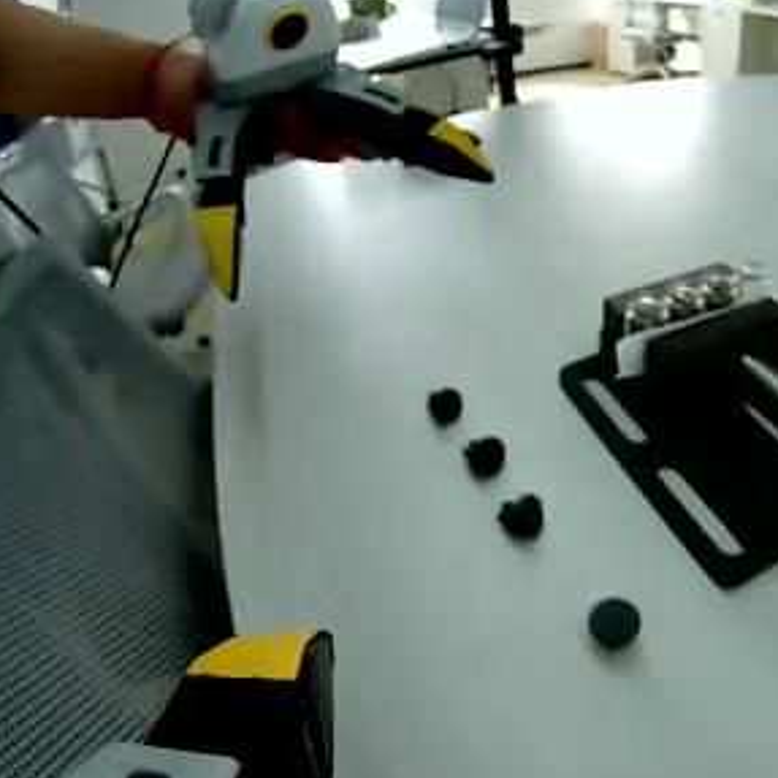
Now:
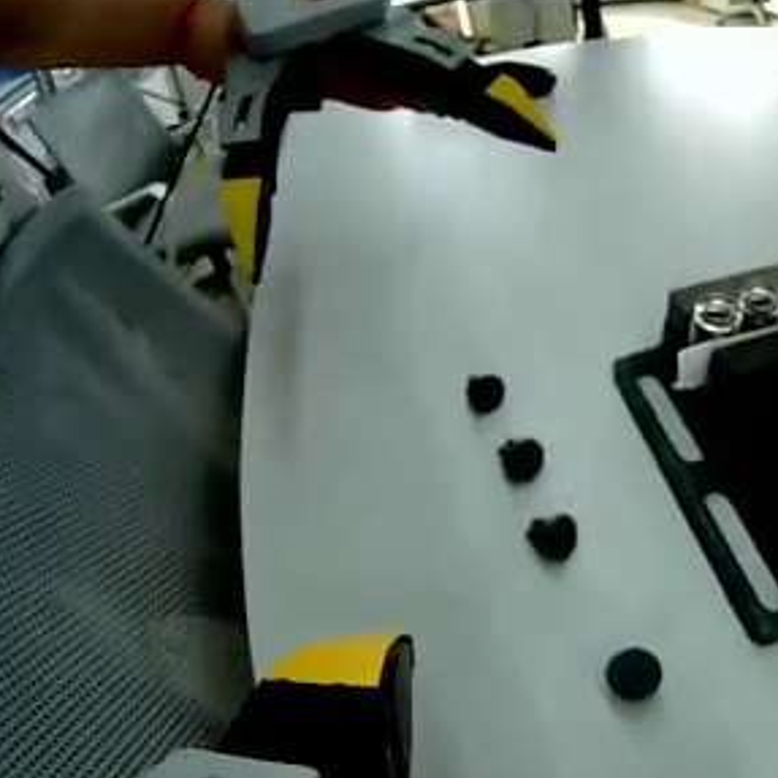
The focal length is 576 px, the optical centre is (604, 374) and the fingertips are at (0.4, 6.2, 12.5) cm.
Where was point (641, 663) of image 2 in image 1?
[621, 611]
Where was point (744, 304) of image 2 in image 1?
[670, 300]
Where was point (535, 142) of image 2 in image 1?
[475, 176]
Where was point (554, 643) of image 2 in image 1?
[532, 607]
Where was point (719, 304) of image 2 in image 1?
[648, 301]
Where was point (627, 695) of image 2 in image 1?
[609, 642]
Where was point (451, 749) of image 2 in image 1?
[437, 713]
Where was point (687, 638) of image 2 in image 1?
[655, 590]
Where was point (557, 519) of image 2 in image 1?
[524, 499]
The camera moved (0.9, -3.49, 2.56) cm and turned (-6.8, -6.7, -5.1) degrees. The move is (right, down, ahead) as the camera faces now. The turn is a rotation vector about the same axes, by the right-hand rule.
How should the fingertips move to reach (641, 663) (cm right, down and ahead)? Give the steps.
Match in image 1: (621, 611)
Lens distortion: too large to triangulate
Depth ≈ 17.4 cm
Right of the camera ≈ 1.3 cm
Down from the camera ≈ 9.6 cm
Offset = (right, down, depth) - fingertips = (1.3, 9.6, 17.4) - (0.4, 6.2, 12.5) = (0.9, 3.4, 4.9) cm
Would the fingertips close on that exact spot? no
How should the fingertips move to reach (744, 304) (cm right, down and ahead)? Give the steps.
Match in image 1: (670, 300)
Lens distortion: small
With the camera's turn undone = (670, 300) rotated by (6.8, 6.7, 5.1) degrees = (752, 236)
Parallax in y = 236 - 304 = -68 px
Pixels from centre = 236 - 374 = -138 px
Depth = (focal length * move down - pixels from centre * move ahead) / parallax = (576 * (-3.49) - (-138) * 2.56) / (-68) = (-2010.24 - (-353.28)) / (-68) = -1656.96 / (-68) = 24.4 cm
Right of the camera ≈ 6.1 cm
Down from the camera ≈ -3.0 cm
Offset = (right, down, depth) - fingertips = (6.1, -3.0, 24.4) - (0.4, 6.2, 12.5) = (5.7, -9.2, 11.9) cm
Would the fingertips close on that exact spot? no
